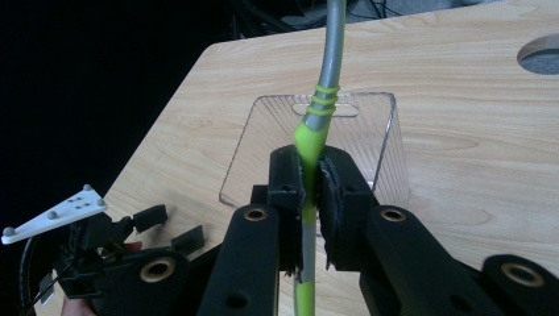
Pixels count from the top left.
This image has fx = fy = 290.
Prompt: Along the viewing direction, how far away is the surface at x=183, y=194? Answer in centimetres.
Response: 39.6 cm

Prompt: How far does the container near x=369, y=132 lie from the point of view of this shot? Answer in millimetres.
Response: 214 mm

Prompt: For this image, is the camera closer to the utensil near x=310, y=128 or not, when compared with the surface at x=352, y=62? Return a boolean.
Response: true

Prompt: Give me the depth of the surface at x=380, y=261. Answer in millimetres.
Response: 64 mm

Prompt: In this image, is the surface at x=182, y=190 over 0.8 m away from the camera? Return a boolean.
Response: false

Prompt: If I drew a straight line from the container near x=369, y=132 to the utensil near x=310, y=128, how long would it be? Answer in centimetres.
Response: 13.5 cm

